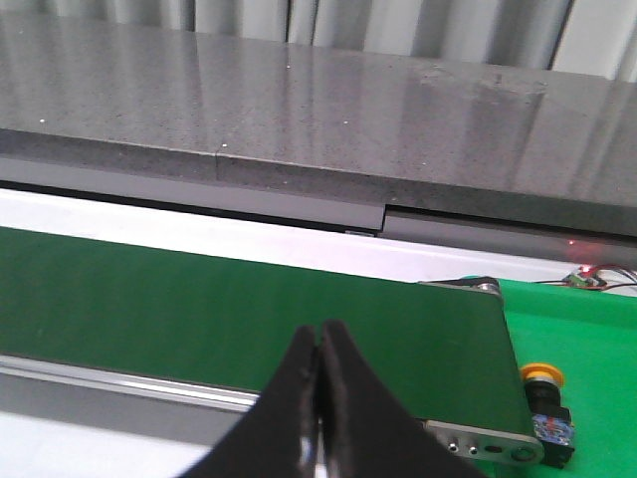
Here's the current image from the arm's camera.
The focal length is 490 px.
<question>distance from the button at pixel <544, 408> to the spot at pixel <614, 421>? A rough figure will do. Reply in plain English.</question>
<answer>Between the button at pixel <544, 408> and the spot at pixel <614, 421>, the distance is 3 inches.</answer>
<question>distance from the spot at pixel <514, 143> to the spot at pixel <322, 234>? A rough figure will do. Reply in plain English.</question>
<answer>Between the spot at pixel <514, 143> and the spot at pixel <322, 234>, the distance is 12 inches.</answer>
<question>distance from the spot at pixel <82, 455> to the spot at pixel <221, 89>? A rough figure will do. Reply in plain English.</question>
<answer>Between the spot at pixel <82, 455> and the spot at pixel <221, 89>, the distance is 24 inches.</answer>
